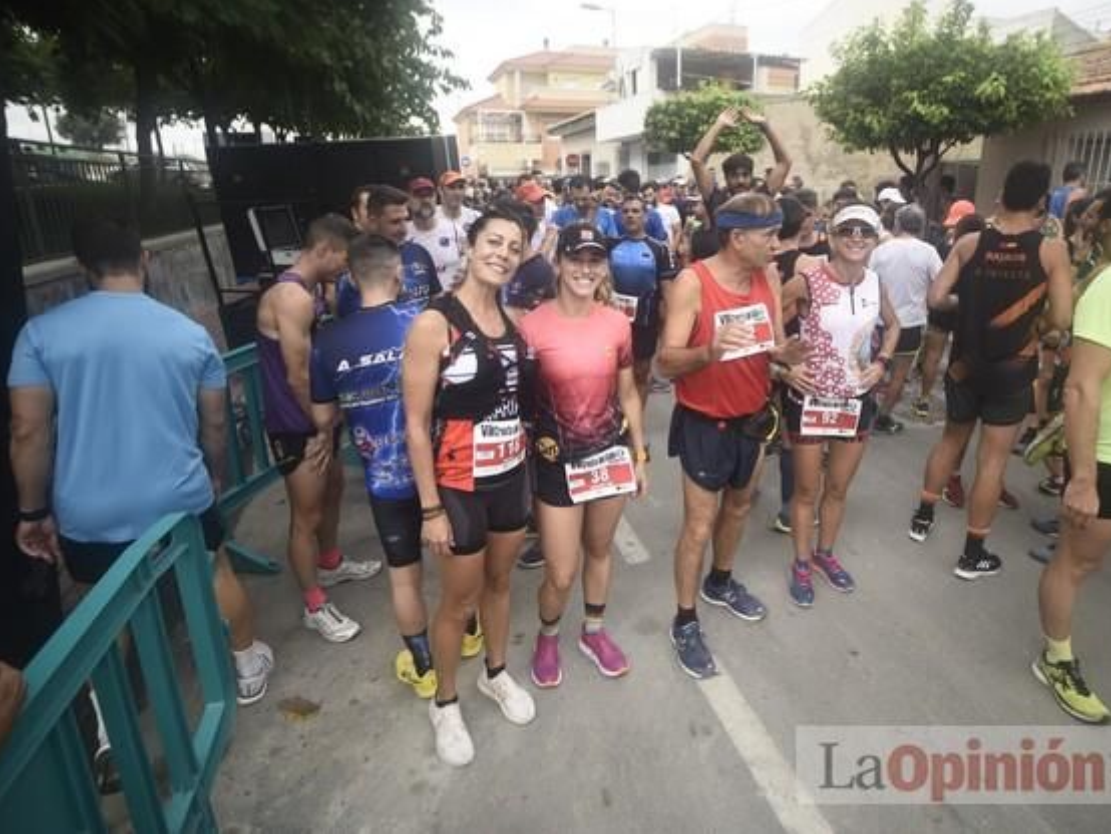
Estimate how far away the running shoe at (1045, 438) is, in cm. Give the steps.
Edges: (1024, 455), (1064, 415)
Actual size parallel to the image plane ≈ 29.2 cm
Size in pixels = sqrt((1064 - 1024)^2 + (455 - 415)^2) = 57 px
Focal length ≈ 660 px
Depth = focal length * actual size / size in pixels = 660 * 29.2 / 57 = 338.1 cm
